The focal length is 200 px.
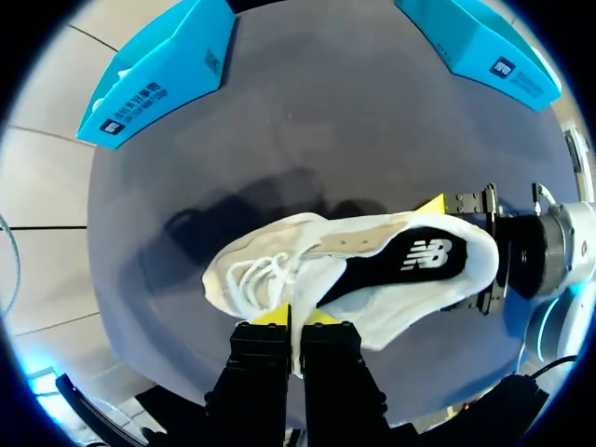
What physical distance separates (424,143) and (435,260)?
0.482ft

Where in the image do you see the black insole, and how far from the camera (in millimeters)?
(396, 265), 178 millimeters

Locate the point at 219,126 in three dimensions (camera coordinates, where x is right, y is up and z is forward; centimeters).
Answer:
(-11.5, 15.3, 25.1)

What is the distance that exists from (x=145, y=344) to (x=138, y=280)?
0.17 meters

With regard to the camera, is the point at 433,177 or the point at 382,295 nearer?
the point at 382,295

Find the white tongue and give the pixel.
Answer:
(300,291)

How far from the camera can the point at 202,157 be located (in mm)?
256

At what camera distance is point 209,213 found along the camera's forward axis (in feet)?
0.83

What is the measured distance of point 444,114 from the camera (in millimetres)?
187

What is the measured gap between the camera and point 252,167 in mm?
240

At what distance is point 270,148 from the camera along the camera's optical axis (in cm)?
23.6

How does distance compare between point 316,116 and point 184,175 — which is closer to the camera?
point 316,116

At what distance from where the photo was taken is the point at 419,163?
0.20m

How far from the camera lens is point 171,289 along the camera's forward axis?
0.892 ft

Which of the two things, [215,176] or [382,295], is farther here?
[215,176]

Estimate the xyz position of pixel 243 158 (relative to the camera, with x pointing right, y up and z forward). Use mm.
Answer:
(-70, 92, 243)

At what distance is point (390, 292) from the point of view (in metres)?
0.17

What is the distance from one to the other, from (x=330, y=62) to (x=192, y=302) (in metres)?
0.43

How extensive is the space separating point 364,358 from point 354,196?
0.706 feet
